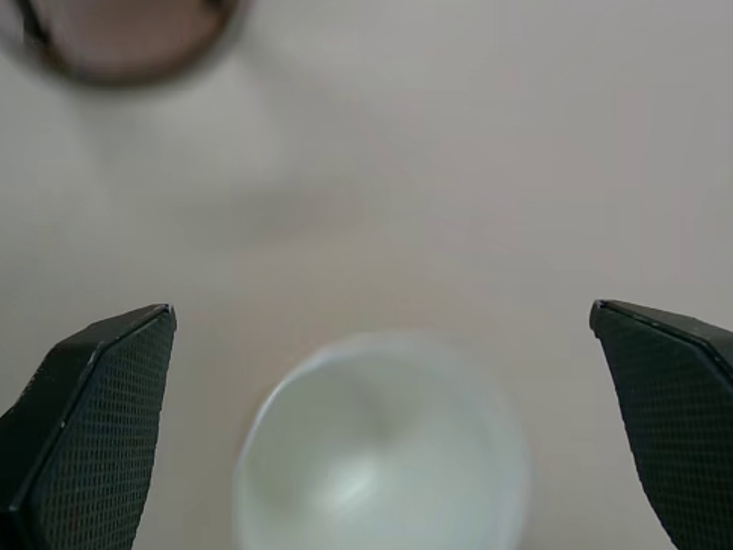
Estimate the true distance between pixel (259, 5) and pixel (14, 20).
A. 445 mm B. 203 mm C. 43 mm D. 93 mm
D
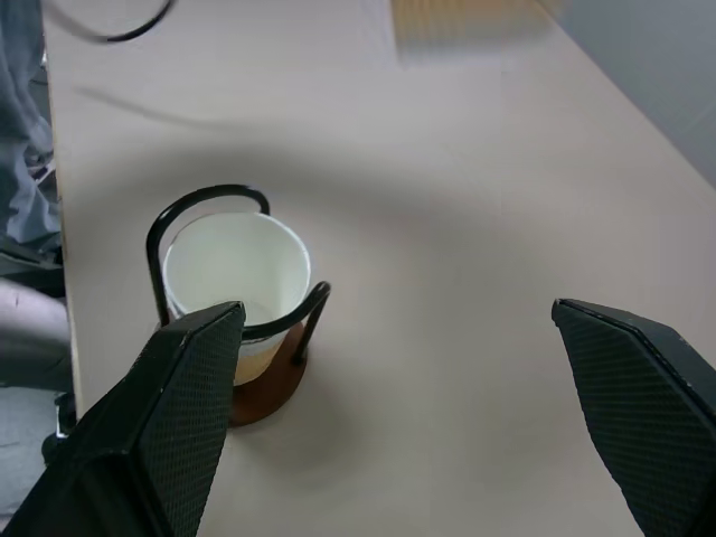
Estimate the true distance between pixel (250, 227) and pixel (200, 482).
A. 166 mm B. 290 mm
A
